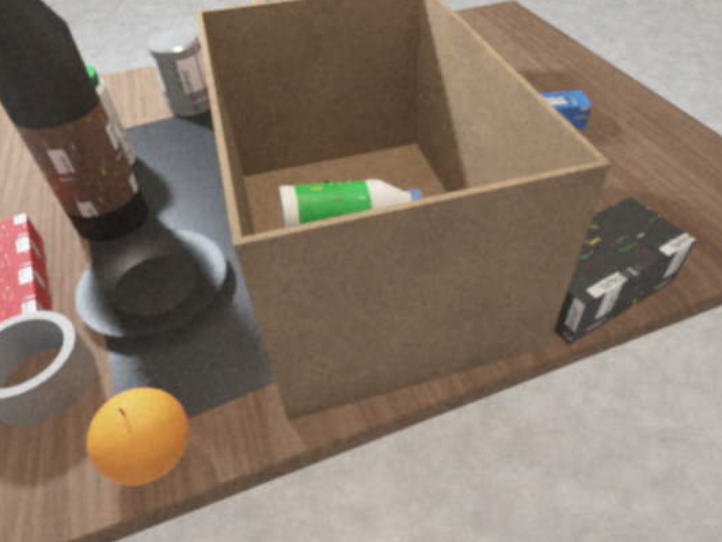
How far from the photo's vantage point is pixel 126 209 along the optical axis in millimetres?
650

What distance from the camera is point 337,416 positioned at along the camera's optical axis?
48.5 cm

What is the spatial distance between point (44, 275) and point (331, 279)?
1.360 ft

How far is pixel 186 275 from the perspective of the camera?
609mm

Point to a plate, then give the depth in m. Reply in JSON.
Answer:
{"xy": [149, 283], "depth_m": 0.604}

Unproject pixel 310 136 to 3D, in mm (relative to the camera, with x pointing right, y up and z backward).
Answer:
(-68, 180, -715)

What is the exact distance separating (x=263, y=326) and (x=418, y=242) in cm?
12.5

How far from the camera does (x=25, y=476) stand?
0.464 m

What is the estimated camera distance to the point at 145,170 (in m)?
0.758

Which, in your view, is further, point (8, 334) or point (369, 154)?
point (369, 154)

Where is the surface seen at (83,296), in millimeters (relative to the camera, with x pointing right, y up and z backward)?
(-295, -27, -582)

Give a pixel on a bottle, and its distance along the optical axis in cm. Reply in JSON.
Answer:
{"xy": [48, 95], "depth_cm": 52.8}

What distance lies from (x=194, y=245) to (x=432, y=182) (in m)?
0.311

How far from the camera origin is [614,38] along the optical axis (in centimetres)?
241.4

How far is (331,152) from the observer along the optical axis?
742 mm

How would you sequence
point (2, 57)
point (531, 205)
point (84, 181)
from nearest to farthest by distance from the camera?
point (531, 205), point (2, 57), point (84, 181)

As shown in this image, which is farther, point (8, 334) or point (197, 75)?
point (197, 75)

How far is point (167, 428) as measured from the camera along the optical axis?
1.392 feet

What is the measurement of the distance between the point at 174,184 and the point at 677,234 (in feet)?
2.026

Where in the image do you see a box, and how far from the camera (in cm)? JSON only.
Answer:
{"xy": [620, 266], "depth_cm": 50.4}
